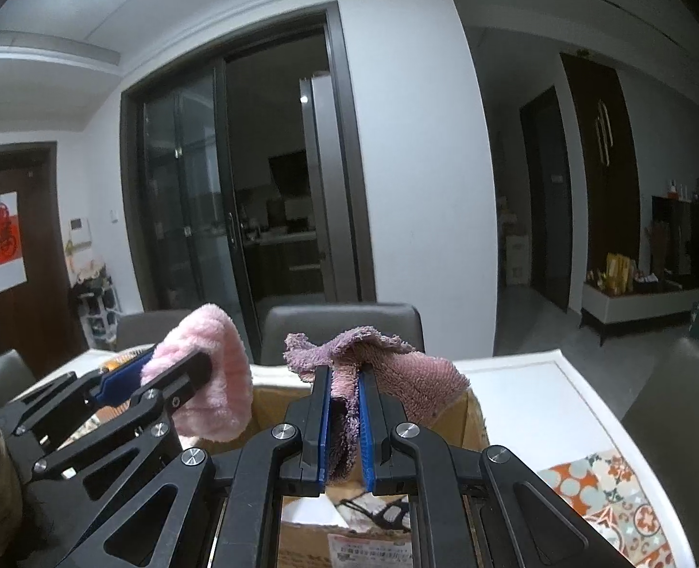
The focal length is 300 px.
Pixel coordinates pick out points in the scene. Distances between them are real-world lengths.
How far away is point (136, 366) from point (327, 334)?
522 millimetres

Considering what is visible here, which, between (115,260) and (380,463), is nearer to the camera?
(380,463)

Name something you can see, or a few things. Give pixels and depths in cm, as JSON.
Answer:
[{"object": "box", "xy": [474, 421], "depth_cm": 21.3}, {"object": "mauve terry cloth", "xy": [387, 368], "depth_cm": 13.2}, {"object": "pink cloth", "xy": [213, 377], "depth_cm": 14.5}, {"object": "white runner", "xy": [542, 397], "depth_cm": 39.4}]

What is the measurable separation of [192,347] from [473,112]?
1.404 m

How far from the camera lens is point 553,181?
224.8 cm

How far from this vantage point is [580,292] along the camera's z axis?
1.948 meters

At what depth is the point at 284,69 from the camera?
1.636 m

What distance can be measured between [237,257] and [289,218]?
2185 millimetres

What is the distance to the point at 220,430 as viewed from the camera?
143 mm

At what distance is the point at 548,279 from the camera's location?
2629 mm

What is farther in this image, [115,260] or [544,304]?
[544,304]

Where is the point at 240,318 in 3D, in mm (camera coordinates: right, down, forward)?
(-657, 204, 1710)

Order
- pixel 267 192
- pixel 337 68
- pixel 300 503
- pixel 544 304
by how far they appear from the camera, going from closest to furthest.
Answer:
pixel 300 503, pixel 337 68, pixel 544 304, pixel 267 192

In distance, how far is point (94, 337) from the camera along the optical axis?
1.601m

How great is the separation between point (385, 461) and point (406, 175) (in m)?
1.295

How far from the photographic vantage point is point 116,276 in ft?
5.457

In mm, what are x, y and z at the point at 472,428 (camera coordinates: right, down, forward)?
(105, 121, 217)

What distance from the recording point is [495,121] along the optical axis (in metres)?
2.784
